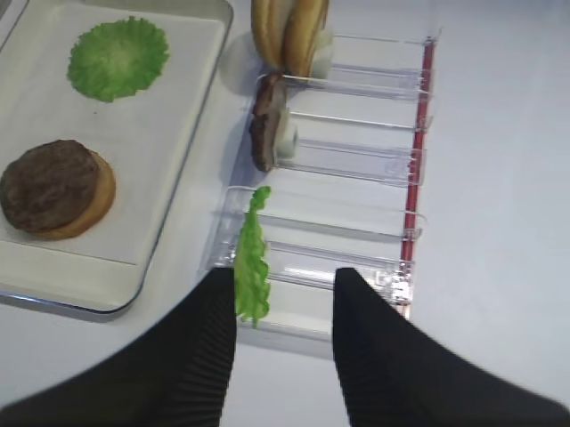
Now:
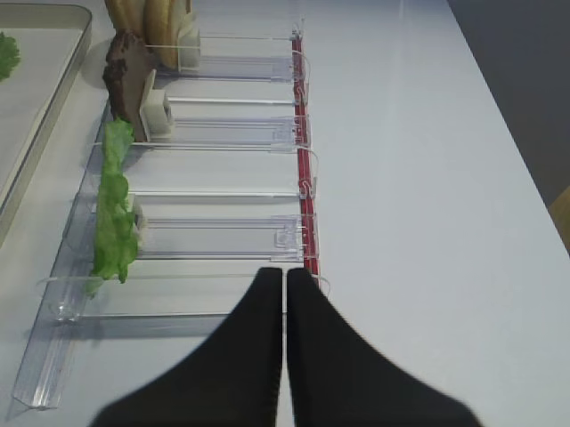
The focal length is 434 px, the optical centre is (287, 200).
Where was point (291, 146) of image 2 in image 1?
[404, 181]
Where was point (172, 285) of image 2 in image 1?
[286, 306]
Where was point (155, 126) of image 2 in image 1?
[283, 152]
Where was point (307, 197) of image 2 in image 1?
[409, 241]
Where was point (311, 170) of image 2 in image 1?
[418, 207]
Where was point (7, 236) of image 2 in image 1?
[165, 238]
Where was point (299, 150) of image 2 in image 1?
[410, 186]
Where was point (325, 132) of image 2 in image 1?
[440, 168]
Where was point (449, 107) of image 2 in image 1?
out of view
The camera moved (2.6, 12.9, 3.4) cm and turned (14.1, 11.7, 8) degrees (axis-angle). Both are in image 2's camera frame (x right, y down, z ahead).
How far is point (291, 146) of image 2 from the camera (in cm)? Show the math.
Same point in image 1: (404, 181)
Lens distortion: small
Corrected for the turn = (404, 181) rotated by (-14.1, -11.7, -8) degrees = (317, 278)
Disparity in y = 278 - 146 = 132 px
Pixels from centre = 278 - 200 = 78 px
Depth = (focal length * move down - pixels from centre * move ahead) / disparity = (434 * 12.9 - 78 * 3.4) / 132 = (5598.6 - 265.2) / 132 = 5333.4 / 132 = 40.4 cm
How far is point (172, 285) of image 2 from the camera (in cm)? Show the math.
Same point in image 1: (286, 306)
Lens distortion: small
Corrected for the turn = (286, 306) rotated by (-14.1, -11.7, -8) degrees = (216, 438)
Disparity in y = 438 - 285 = 153 px
Pixels from centre = 438 - 200 = 238 px
Depth = (focal length * move down - pixels from centre * move ahead) / disparity = (434 * 12.9 - 238 * 3.4) / 153 = (5598.6 - 809.2) / 153 = 4789.4 / 153 = 31.3 cm
